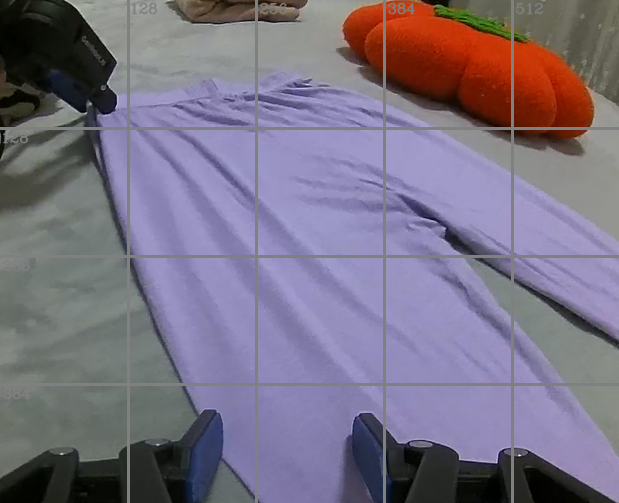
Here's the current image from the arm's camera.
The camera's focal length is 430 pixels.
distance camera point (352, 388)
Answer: 176 mm
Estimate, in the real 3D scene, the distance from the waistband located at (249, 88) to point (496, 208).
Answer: 248 mm
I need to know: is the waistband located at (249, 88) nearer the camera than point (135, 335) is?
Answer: no
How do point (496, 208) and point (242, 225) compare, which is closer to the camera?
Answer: point (242, 225)
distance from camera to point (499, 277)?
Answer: 257 mm
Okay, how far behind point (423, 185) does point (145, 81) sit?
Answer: 96 mm
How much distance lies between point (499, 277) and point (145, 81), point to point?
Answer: 385 mm
